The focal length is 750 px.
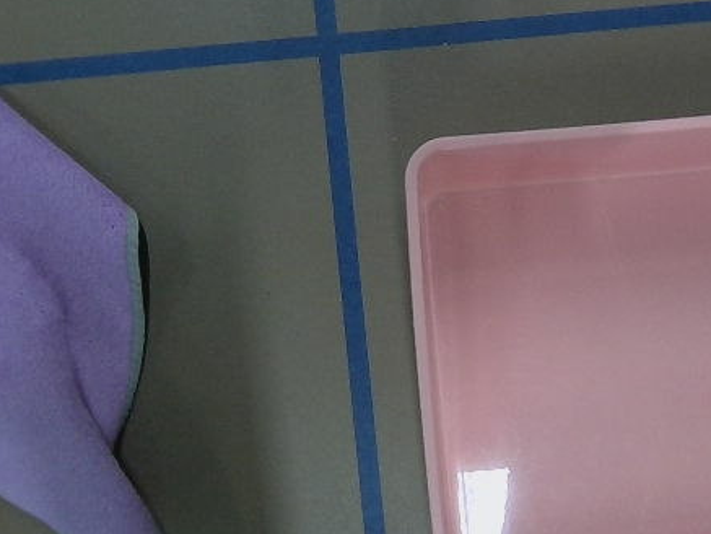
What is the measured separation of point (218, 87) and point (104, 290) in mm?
111

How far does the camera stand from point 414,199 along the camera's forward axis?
0.881 ft

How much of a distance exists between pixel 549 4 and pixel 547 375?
0.18m

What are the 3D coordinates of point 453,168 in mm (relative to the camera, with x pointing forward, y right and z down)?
(309, 41, -41)

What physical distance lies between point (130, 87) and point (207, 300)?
110mm

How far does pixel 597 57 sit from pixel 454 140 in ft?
0.47

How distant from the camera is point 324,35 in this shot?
0.37 m

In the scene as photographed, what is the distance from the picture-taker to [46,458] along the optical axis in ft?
1.14

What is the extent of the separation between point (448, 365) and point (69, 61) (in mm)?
236

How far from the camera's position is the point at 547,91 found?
0.36 m

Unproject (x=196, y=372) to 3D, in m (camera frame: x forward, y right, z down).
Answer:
(0.374, -0.077, 0.051)

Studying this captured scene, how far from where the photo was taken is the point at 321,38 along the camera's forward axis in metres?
0.37

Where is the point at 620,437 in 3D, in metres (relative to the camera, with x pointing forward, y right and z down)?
(0.361, 0.129, 0.083)

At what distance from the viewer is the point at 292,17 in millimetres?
369

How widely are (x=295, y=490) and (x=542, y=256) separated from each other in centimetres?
16.6

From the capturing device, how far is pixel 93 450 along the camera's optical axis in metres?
0.35

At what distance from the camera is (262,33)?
37.0 cm

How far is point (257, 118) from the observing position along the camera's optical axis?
37.1 centimetres
